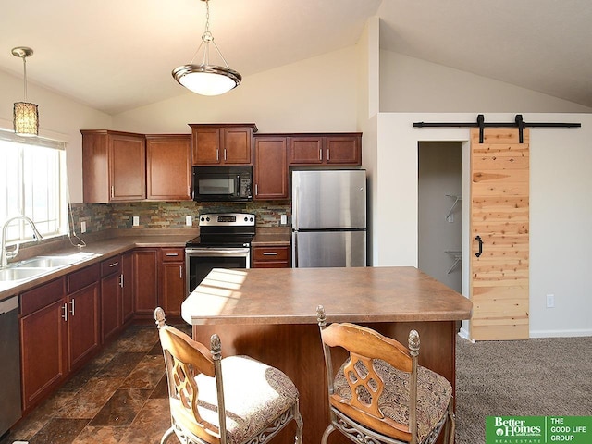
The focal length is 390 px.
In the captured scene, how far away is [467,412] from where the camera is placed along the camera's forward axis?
246 centimetres

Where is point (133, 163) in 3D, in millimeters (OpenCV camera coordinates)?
(-1820, -658, 4344)

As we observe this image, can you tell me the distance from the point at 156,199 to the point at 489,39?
387cm

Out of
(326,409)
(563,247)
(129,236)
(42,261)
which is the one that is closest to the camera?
(326,409)

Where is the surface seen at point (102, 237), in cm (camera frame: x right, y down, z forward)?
(-221, 17, 443)

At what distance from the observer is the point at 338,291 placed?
203 cm

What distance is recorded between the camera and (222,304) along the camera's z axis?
1.81m

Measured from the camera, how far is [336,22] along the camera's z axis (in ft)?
12.9

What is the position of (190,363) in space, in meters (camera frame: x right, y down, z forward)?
(-0.34, 0.45, 1.24)

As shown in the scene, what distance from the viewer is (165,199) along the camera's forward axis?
14.7 ft

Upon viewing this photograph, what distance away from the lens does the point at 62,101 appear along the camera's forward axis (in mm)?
3684

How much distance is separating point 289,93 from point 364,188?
174 cm

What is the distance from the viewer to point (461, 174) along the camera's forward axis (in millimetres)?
4805

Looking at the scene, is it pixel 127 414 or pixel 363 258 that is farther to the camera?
pixel 363 258

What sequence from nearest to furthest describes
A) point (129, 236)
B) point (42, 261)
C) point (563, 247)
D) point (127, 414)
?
point (127, 414)
point (42, 261)
point (563, 247)
point (129, 236)

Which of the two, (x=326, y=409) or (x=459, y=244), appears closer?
(x=326, y=409)

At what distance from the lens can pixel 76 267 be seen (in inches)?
115

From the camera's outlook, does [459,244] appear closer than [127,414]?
No

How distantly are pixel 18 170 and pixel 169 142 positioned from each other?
157 cm

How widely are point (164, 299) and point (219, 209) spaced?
4.14ft

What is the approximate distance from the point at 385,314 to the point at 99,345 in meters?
2.79

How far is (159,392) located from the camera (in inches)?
109

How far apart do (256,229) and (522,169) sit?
2.93m
